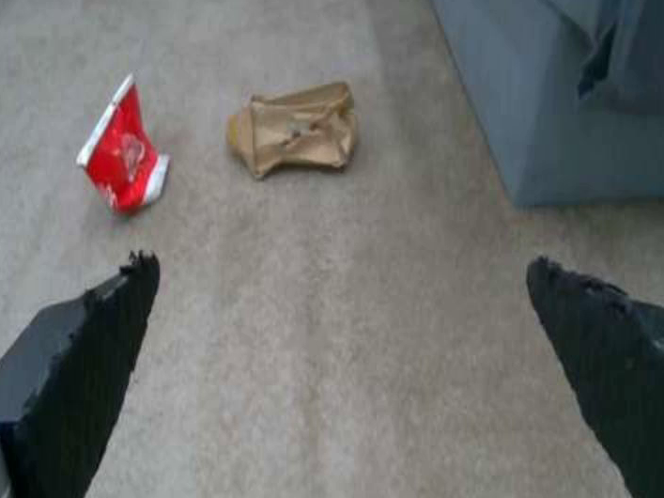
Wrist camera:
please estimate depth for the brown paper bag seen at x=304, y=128 ~601 millimetres
